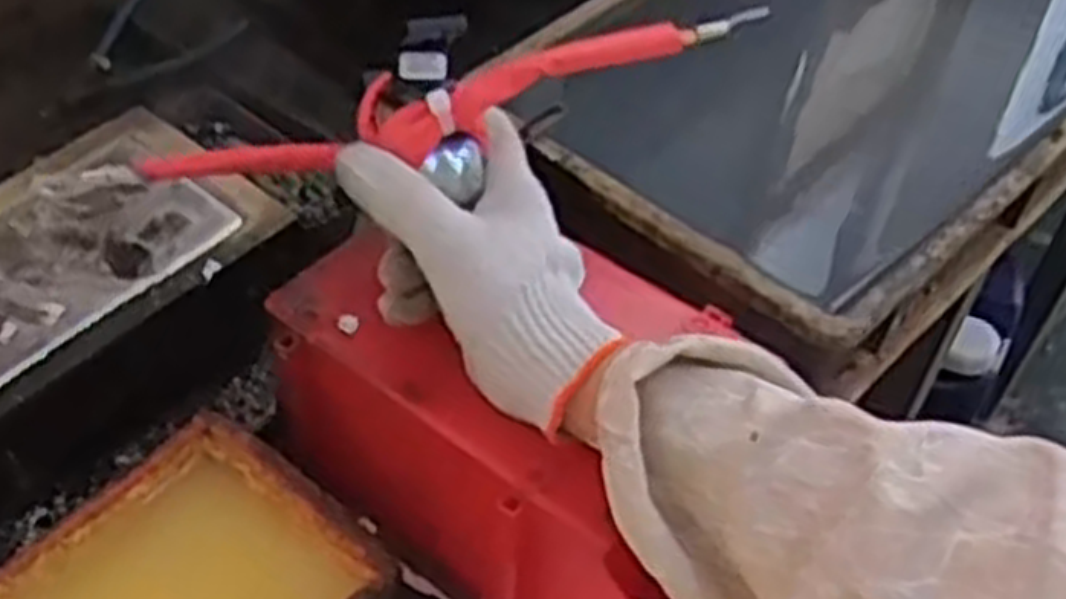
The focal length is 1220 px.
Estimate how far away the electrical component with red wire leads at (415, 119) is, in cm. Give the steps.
Endpoints: (132, 172), (767, 8)
Actual size ≈ 28.4 cm
Apparent size = √((767 − 132)² + (172 − 8)²) = 656 px
Depth = focal length × actual size / apparent size = 1220 × 28.4 / 656 = 52.8 cm
